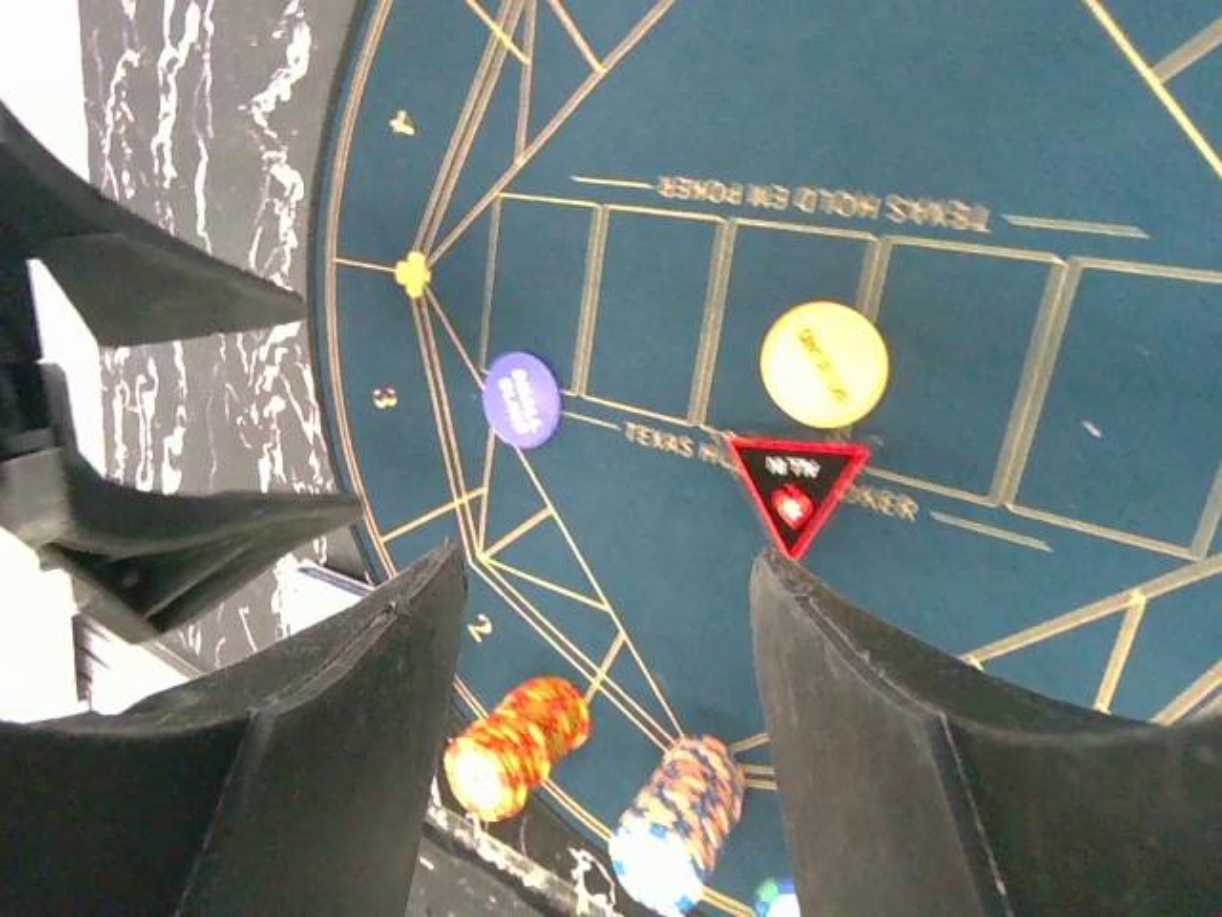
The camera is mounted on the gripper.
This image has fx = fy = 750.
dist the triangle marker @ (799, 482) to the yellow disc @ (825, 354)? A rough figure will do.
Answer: 5 centimeters.
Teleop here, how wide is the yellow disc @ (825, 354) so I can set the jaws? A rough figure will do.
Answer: 5 centimeters.
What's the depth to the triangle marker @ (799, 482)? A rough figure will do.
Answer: 31 centimeters.
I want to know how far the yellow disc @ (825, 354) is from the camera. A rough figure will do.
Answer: 30 centimeters.
